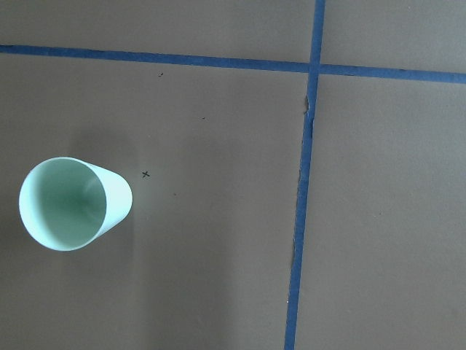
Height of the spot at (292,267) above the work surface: 0.0 cm
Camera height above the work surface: 34.8 cm
